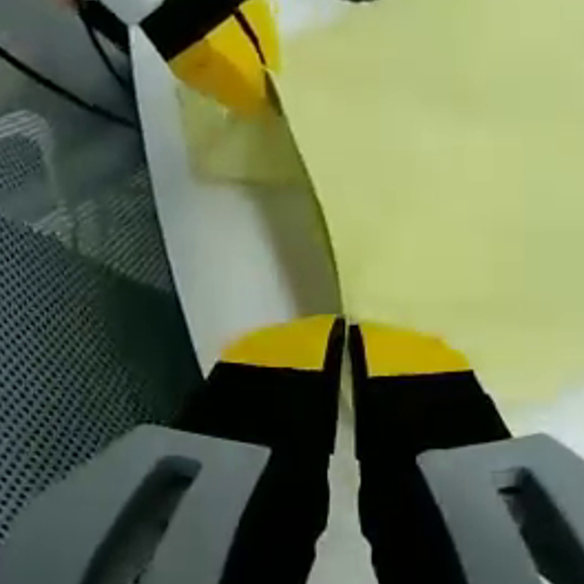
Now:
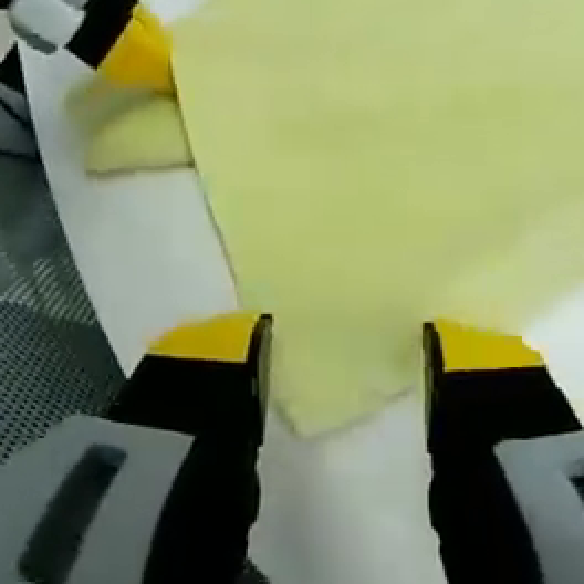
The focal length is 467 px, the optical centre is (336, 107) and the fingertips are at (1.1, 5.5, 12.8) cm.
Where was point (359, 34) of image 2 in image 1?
[475, 93]
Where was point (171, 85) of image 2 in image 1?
[274, 100]
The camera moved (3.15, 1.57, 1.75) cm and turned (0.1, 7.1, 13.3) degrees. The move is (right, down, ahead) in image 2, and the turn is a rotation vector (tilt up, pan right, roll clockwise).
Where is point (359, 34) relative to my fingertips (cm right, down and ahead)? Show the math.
Match in image 1: (475, 93)
Lens distortion: too large to triangulate
Estimated depth ≈ 24.0 cm
Right of the camera = (x − centre x) × depth ÷ focal length = (359 − 336) × 24.0 ÷ 467 = 1.2 cm
Down from the camera = (y − centre y) × depth ÷ focal length = (34 − 107) × 24.0 ÷ 467 = -3.8 cm
From the fingertips = (right, down, depth) − fingertips = (1.2, -3.8, 24.0) − (1.1, 5.5, 12.8) = (0.1, -9.3, 11.2) cm
Between the fingers? no
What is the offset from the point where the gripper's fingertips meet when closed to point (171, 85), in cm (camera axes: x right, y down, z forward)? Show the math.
Match in image 1: (274, 100)
Lens distortion: too large to triangulate
Estimated depth ≈ 22.4 cm
Right of the camera ≈ -8.3 cm
Down from the camera ≈ -1.1 cm
From the fingertips = (right, down, depth) − fingertips = (-8.3, -1.1, 22.4) − (1.1, 5.5, 12.8) = (-9.4, -6.6, 9.6) cm
Between the fingers? no
